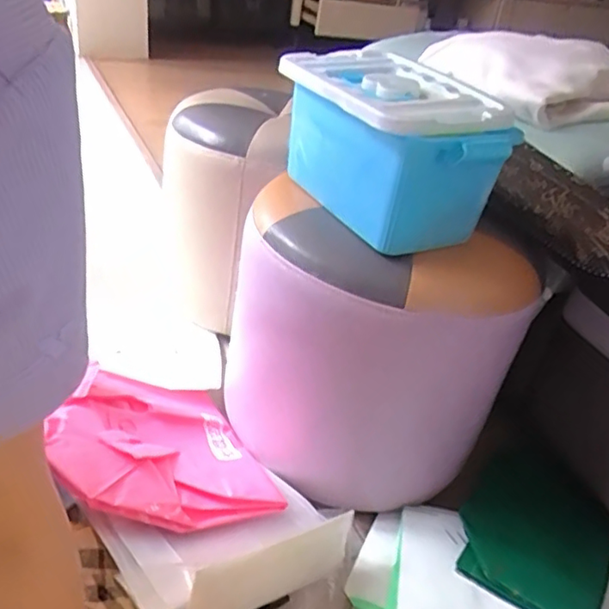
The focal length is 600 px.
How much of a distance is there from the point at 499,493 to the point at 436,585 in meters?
0.266

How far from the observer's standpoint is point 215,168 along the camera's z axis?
93.2cm

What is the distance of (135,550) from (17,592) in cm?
26.7

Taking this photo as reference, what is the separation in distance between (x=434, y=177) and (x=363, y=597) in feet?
1.476

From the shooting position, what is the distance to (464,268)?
0.633m

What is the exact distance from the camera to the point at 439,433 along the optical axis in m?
0.734

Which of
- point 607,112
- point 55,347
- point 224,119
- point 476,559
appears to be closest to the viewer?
point 55,347

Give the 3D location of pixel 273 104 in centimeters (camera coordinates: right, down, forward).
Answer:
(-5.3, -34.9, 105.0)

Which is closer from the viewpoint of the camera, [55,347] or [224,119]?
[55,347]

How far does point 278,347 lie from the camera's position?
0.684m

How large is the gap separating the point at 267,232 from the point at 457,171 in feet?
0.724

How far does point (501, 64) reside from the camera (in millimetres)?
890

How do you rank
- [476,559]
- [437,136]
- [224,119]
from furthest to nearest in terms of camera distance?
[224,119], [476,559], [437,136]

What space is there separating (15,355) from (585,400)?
0.765 meters

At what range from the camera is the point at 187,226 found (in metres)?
1.008

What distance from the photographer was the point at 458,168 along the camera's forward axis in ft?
1.899

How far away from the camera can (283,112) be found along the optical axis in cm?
103.7

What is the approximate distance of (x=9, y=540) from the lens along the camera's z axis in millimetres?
313

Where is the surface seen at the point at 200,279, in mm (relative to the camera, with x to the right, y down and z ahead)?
(-177, -43, 1026)

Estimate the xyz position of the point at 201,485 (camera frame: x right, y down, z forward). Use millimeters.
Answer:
(-115, 202, 670)

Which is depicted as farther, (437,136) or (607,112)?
(607,112)

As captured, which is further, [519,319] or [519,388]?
[519,388]

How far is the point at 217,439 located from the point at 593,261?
0.508 m
